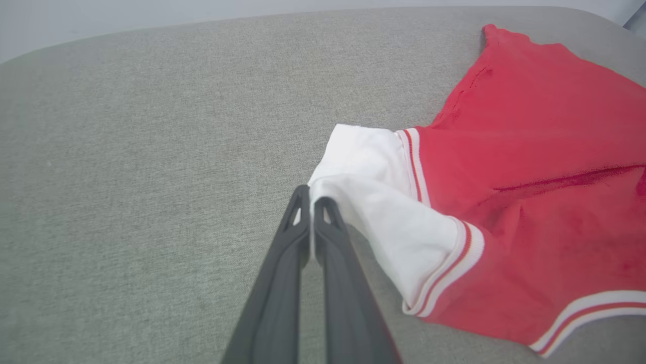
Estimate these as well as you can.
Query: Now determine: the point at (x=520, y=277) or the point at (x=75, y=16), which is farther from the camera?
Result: The point at (x=75, y=16)
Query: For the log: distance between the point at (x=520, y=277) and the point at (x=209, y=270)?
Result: Around 7.5 in
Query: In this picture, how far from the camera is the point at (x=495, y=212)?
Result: Around 6.9 in
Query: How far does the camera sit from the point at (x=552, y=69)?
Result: Around 11.1 in
